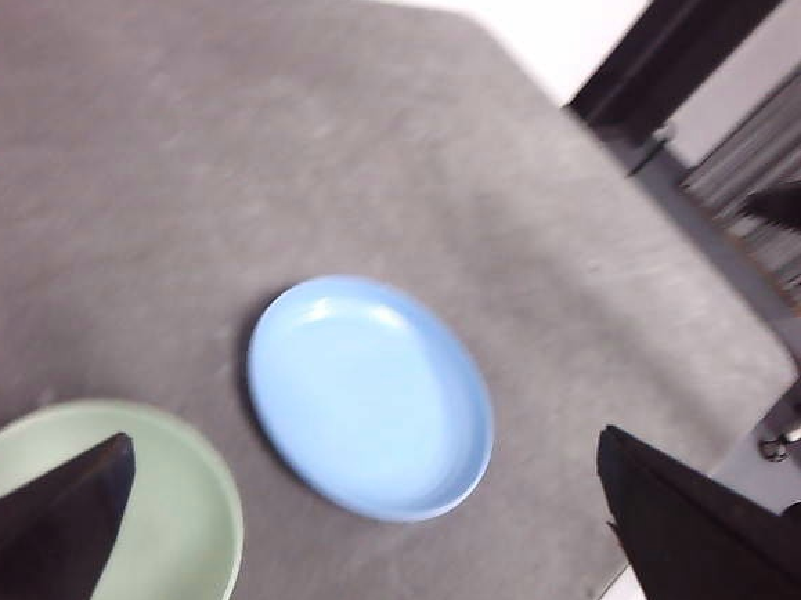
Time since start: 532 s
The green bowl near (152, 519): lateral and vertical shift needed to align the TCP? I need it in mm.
left by 124, then down by 174
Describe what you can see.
A blue plate and a partly visible green dish sit on a grey tabletop, with dark gripper fingers at the lower left and right.
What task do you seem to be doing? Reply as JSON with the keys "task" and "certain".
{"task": "handling dishes on a table", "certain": false}
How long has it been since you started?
It has been 532 seconds since the start.
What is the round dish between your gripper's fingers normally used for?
Holding or serving food
